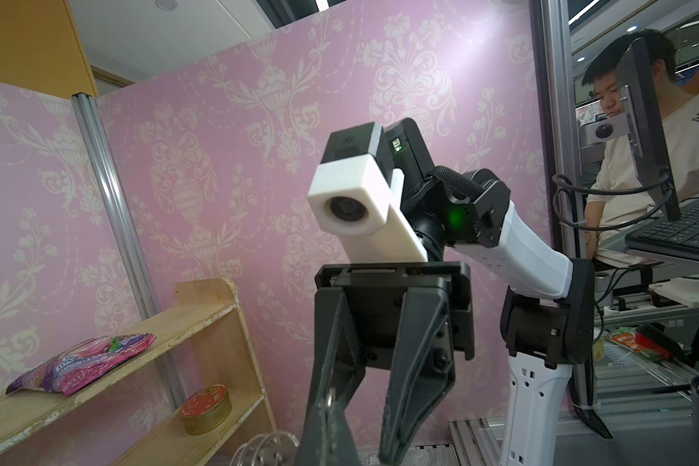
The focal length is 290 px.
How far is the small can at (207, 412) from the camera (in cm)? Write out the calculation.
True span ≈ 8.5 cm
Endpoints: (198, 391), (214, 428)
Span in the image = √((214 - 198)² + (428 - 391)²) = 40 px
Distance = focal length × true span / span in the image = 290 × 8.5 / 40 = 61.6 cm
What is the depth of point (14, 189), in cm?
55.2
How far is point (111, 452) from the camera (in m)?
0.65
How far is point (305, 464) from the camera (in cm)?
6.8
